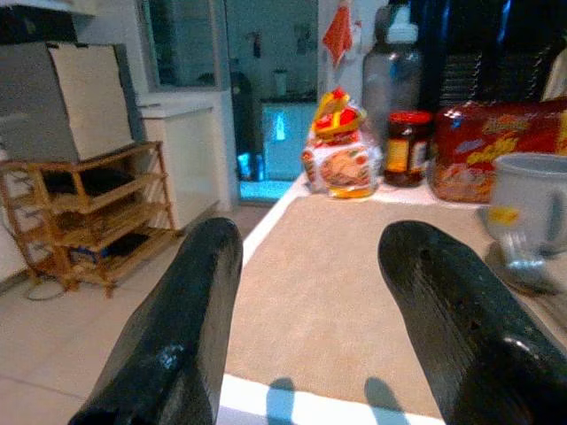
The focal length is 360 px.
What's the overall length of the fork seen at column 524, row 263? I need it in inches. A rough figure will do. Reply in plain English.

Based on the photo, the length of the fork seen at column 524, row 263 is estimated at 2 inches.

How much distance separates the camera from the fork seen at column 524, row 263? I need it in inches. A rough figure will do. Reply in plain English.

The camera sees the fork seen at column 524, row 263 at a depth of 12 inches.

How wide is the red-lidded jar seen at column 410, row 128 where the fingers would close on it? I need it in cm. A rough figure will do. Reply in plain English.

Side to side, the width of the red-lidded jar seen at column 410, row 128 is about 6 centimeters.

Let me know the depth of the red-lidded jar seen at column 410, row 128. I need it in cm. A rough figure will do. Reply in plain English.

From where the picture was taken, the red-lidded jar seen at column 410, row 128 is about 51 centimeters away.

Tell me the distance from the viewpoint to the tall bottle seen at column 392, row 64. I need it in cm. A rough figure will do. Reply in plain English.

The camera is separated from the tall bottle seen at column 392, row 64 by 54 centimeters.

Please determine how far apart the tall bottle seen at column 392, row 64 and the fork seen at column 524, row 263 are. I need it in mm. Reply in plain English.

The segment joining the tall bottle seen at column 392, row 64 and the fork seen at column 524, row 263 has a length of 359 millimeters.

